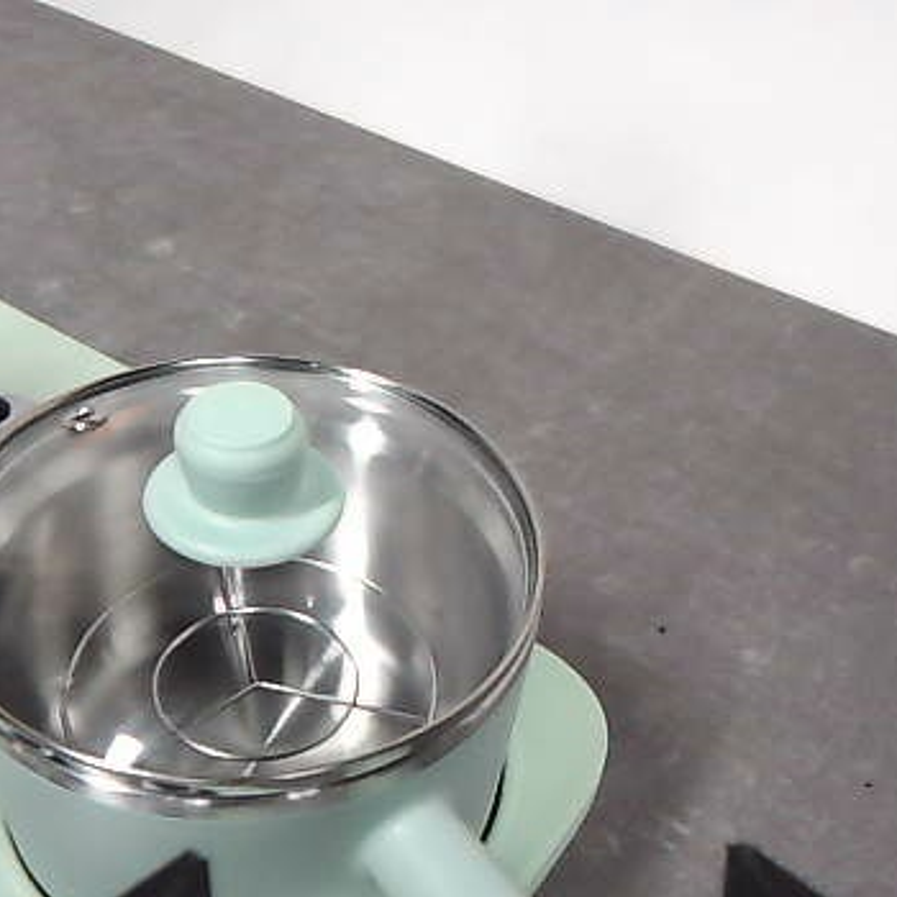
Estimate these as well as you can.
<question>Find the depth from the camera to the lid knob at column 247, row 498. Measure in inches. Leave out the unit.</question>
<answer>10.6</answer>
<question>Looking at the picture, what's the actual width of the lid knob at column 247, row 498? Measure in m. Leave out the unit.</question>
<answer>0.042</answer>
